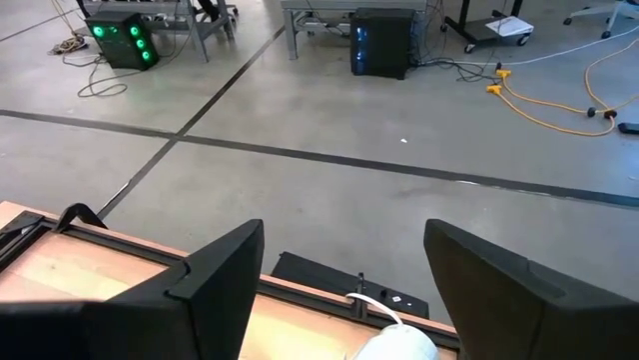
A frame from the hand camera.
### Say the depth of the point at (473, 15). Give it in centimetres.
~335.5cm

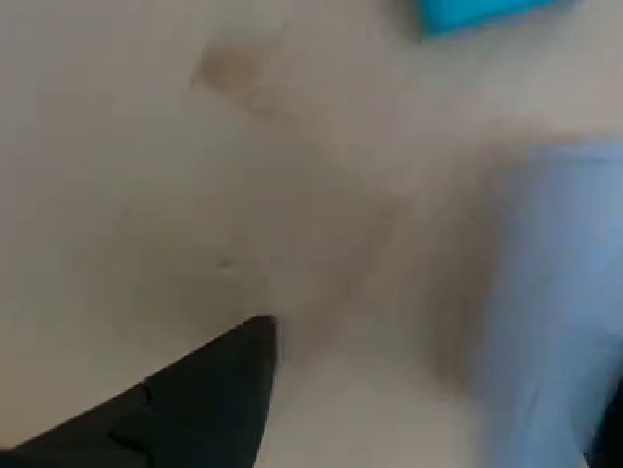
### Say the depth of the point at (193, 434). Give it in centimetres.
~7.1cm

